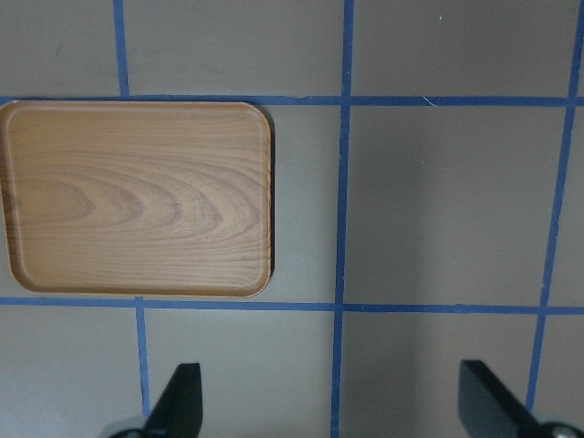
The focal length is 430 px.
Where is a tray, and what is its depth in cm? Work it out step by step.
Pixel: (138, 195)
Endpoints: (135, 294), (137, 102)
Apparent size = sqrt((137 - 135)**2 + (294 - 102)**2) = 192 px
Physical size ~ 22.2 cm
Depth = focal length * physical size / apparent size = 430 * 22.2 / 192 = 49.7 cm
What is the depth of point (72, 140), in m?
0.474
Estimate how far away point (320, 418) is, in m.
0.540
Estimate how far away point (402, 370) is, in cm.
52.4
